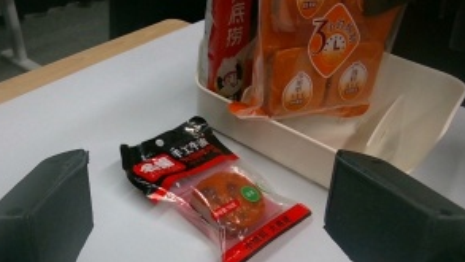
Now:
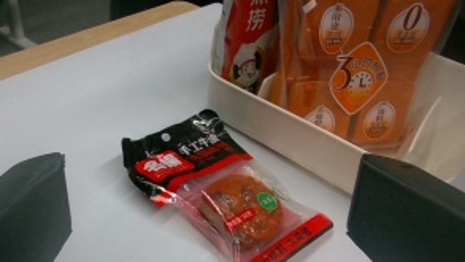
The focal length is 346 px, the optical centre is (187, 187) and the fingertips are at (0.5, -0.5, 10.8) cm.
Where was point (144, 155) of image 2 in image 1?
[140, 158]
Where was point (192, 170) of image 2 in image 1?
[184, 170]
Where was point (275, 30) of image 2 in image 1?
[252, 42]
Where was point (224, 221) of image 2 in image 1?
[211, 212]
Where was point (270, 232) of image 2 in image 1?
[253, 220]
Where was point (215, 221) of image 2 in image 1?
[203, 212]
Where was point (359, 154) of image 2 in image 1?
[333, 153]
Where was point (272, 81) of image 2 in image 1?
[253, 86]
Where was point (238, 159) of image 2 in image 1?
[225, 159]
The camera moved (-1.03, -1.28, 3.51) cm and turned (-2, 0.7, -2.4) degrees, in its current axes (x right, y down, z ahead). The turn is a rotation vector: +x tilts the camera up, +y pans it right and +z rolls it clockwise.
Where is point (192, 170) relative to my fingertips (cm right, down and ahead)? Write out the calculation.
Match in image 1: (184, 170)
Lens distortion: small
With the camera's turn undone = (184, 170) rotated by (2, -0.7, 2.4) degrees = (181, 158)
Disparity in y = 158 − 170 = -12 px
Pixels from centre = 158 − 187 = -29 px
Depth = (focal length × move down − pixels from centre × move ahead) / disparity = (346 × (-1.28) − (-29) × 3.51) / (-12) = (-442.88 − (-101.79)) / (-12) = -341.09 / (-12) = 28.4 cm
Right of the camera = (x − centre x) × depth / focal length = (192 − 187) × 28.4 / 346 = 0.4 cm
Down from the camera = (y − centre y) × depth / focal length = (170 − 187) × 28.4 / 346 = -1.4 cm
Offset = (right, down, depth) − fingertips = (0.4, -1.4, 28.4) − (0.5, -0.5, 10.8) = (-0.1, -0.9, 17.6) cm
Is that point where the fingertips would close? no
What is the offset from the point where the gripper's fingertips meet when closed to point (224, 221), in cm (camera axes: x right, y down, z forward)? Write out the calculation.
Match in image 1: (211, 212)
Lens distortion: small
With the camera's turn undone = (211, 212) rotated by (2, -0.7, 2.4) degrees = (206, 201)
Disparity in y = 201 − 221 = -20 px
Pixels from centre = 201 − 187 = 14 px
Depth = (focal length × move down − pixels from centre × move ahead) / disparity = (346 × (-1.28) − 14 × 3.51) / (-20) = (-442.88 − 49.14) / (-20) = -492.02 / (-20) = 24.6 cm
Right of the camera = (x − centre x) × depth / focal length = (224 − 187) × 24.6 / 346 = 2.6 cm
Down from the camera = (y − centre y) × depth / focal length = (221 − 187) × 24.6 / 346 = 2.4 cm
Offset = (right, down, depth) − fingertips = (2.6, 2.4, 24.6) − (0.5, -0.5, 10.8) = (2.1, 2.9, 13.8) cm
Is that point where the fingertips would close? no
